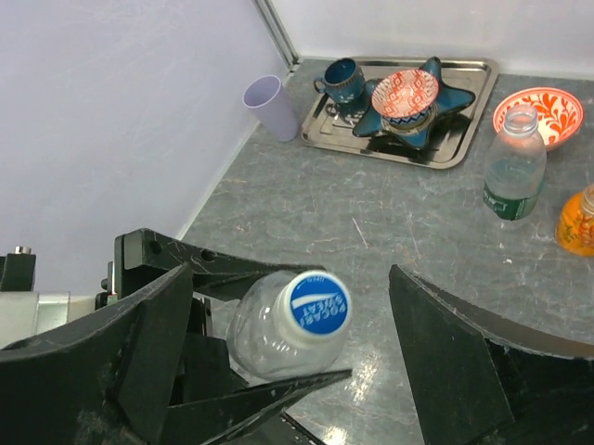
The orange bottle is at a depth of 454 millimetres.
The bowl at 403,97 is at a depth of 696 millimetres.
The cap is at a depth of 150 millimetres.
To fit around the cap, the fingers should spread 35 millimetres.
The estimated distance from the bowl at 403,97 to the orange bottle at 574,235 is 382 millimetres.
